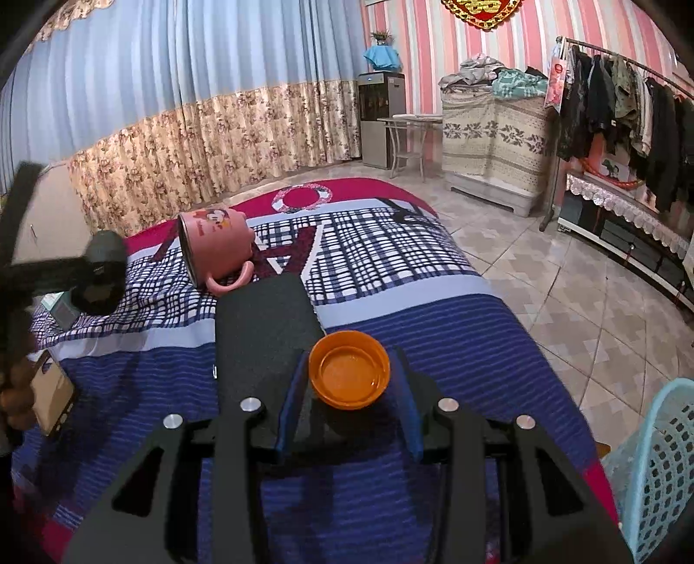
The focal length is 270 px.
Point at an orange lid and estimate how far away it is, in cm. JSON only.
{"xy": [349, 369], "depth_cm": 12.5}
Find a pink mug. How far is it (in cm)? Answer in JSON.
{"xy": [217, 247], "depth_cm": 22.1}
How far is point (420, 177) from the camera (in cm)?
215.0
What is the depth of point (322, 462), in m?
0.121
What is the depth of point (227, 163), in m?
1.991
